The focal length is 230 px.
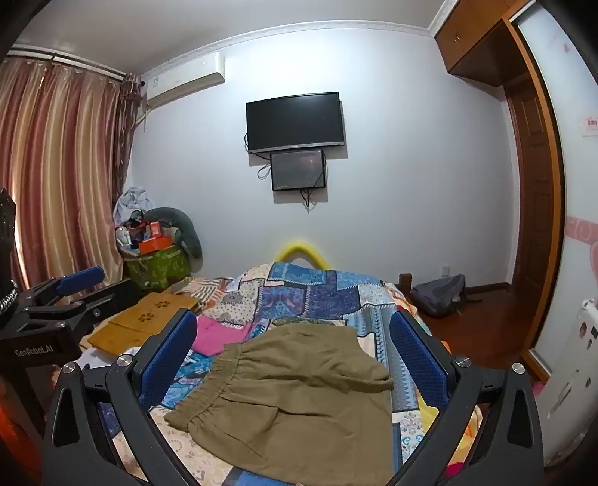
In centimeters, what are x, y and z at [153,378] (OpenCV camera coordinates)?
(-5.6, 5.4, 7.0)

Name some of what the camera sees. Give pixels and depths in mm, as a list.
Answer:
- grey backpack (441, 295): 1344 mm
- pink garment (213, 337): 654 mm
- patchwork bedspread (310, 288): 908 mm

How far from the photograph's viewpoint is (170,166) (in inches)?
70.65

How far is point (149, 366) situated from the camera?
0.071 metres

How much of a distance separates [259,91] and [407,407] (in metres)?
2.045

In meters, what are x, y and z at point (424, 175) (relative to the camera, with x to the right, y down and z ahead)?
(1.019, -0.532, 1.489)

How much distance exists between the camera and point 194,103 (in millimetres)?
1654

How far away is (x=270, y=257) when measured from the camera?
1.812 m

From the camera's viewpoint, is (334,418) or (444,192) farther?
(444,192)

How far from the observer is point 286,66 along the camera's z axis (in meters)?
1.471

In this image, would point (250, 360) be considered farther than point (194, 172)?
No

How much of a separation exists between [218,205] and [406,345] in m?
1.852

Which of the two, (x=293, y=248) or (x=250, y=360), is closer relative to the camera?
(x=250, y=360)

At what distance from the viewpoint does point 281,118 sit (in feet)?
5.015

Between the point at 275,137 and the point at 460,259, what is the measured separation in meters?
1.796

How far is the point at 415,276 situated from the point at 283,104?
1.693 meters

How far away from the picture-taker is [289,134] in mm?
1544

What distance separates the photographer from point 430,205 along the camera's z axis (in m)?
1.525
